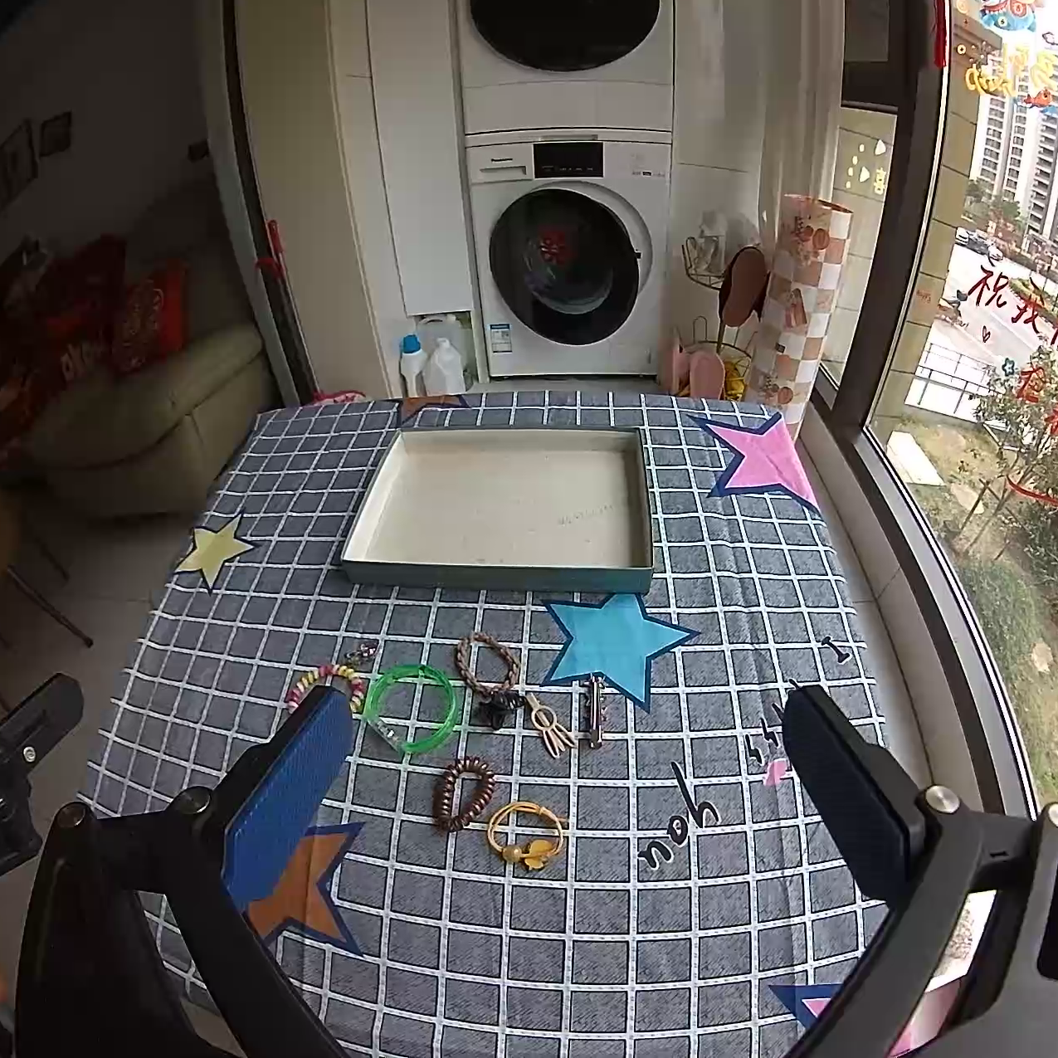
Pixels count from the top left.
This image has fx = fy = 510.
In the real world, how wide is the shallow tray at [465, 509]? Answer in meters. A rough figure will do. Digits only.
0.30
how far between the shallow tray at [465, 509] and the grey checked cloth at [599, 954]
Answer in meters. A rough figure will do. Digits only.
0.43
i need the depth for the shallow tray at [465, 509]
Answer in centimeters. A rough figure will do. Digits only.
53
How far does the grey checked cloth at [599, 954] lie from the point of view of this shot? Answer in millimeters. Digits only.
258
